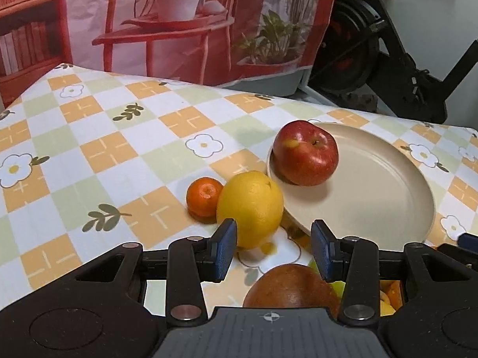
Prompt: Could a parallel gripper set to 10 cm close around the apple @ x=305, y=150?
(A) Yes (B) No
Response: (A)

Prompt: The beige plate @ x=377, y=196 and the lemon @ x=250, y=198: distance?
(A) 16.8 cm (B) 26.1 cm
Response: (A)

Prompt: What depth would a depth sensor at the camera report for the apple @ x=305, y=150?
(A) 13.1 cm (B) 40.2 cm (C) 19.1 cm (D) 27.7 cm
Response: (D)

